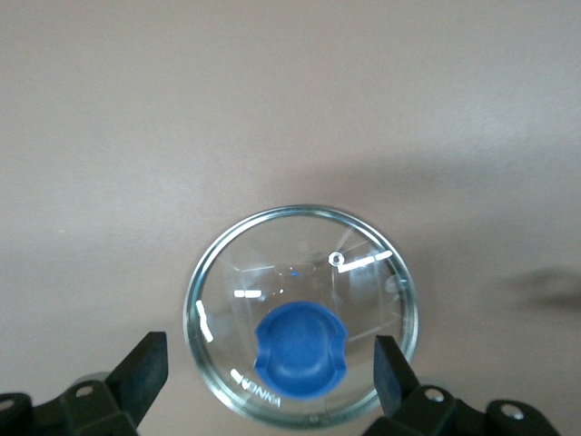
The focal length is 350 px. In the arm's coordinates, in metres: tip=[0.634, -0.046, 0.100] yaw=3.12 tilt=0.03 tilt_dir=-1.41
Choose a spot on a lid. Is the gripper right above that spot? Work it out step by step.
Lid: pixel (293, 292)
Where the gripper would land: (276, 321)
Gap right in the image ≈ 0.010 m
Gap up in the image ≈ 0.003 m
Image right, in the arm's axes = (cos(yaw), sin(yaw)) = (cos(3.12), sin(3.12)) = (-1.000, 0.022)
Image up, in the arm's axes = (-sin(yaw), cos(yaw)) = (-0.022, -1.000)
Move = gap right × image right + gap up × image up = 0.010 × (-1.000, 0.022) + 0.003 × (-0.022, -1.000) = (-0.010, -0.003) m
New position = tip + move = (0.634, -0.046) + (-0.010, -0.003) = (0.624, -0.049) m
Distance to move = √((-0.010)² + (-0.003)²) = 0.010 m
Lined up (within 0.02 m)? 0.010 < 0.02, so yes
